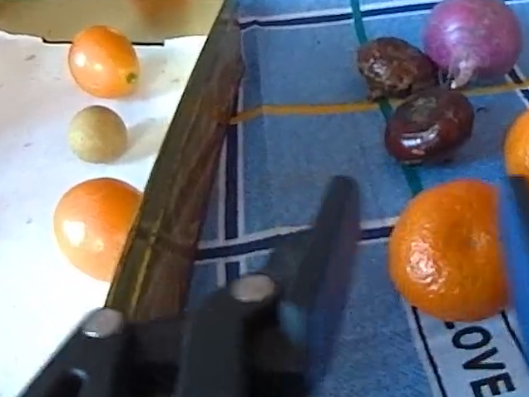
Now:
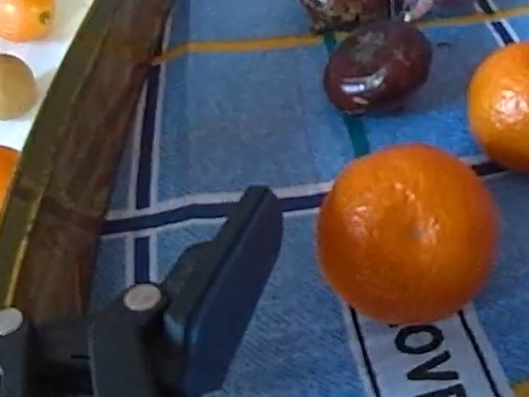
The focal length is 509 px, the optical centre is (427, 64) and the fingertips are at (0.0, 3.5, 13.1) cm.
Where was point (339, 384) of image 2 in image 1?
[407, 374]
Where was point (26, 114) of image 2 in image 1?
[120, 158]
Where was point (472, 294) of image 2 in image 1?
[514, 298]
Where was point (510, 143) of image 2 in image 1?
out of view
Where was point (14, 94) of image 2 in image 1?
[109, 141]
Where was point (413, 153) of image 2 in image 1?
[467, 184]
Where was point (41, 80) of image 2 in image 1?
[133, 130]
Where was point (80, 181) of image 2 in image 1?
[173, 216]
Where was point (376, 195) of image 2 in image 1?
[442, 214]
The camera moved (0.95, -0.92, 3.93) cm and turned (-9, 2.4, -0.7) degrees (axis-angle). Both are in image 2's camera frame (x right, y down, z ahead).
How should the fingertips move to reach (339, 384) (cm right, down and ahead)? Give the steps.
Match in image 1: (407, 374)
Lens distortion: large, but it mostly cancels out here
Without the rotation = (407, 374) rotated by (9, -2.4, 0.7) degrees = (385, 273)
Shift in y = 273 − 384 = -111 px
Pixels from centre = 273 − 64 = 209 px
Depth = (focal length × move down − pixels from centre × move ahead) / shift = (509 × (-0.92) − 209 × 3.93) / (-111) = (-468.28 − 821.37) / (-111) = -1289.65 / (-111) = 11.6 cm
Right of the camera ≈ -2.3 cm
Down from the camera ≈ 8.6 cm
Offset = (right, down, depth) − fingertips = (-2.3, 8.6, 11.6) − (0.0, 3.5, 13.1) = (-2.3, 5.1, -1.5) cm
Between the fingers? no
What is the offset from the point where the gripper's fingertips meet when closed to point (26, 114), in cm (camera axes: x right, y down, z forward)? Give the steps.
Match in image 1: (120, 158)
Lens distortion: too large to triangulate
Estimated depth ≈ 15.1 cm
Right of the camera ≈ -15.5 cm
Down from the camera ≈ 1.9 cm
Offset = (right, down, depth) − fingertips = (-15.5, 1.9, 15.1) − (0.0, 3.5, 13.1) = (-15.5, -1.6, 2.0) cm
Between the fingers? no
